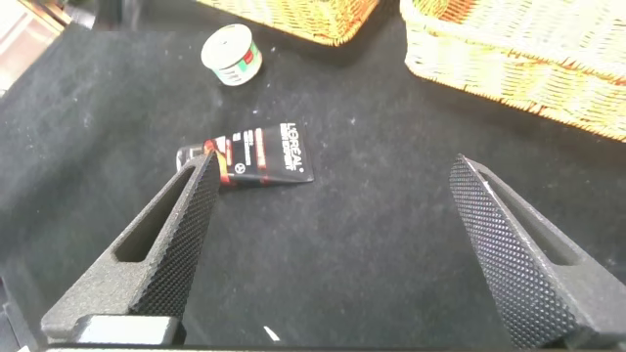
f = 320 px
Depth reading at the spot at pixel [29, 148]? About 0.500 m
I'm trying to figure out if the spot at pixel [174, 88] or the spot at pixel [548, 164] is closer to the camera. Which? The spot at pixel [548, 164]
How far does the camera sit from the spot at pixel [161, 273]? About 0.084 m
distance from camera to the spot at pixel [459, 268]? About 0.241 m
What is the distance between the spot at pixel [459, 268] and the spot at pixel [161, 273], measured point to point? About 0.223 m
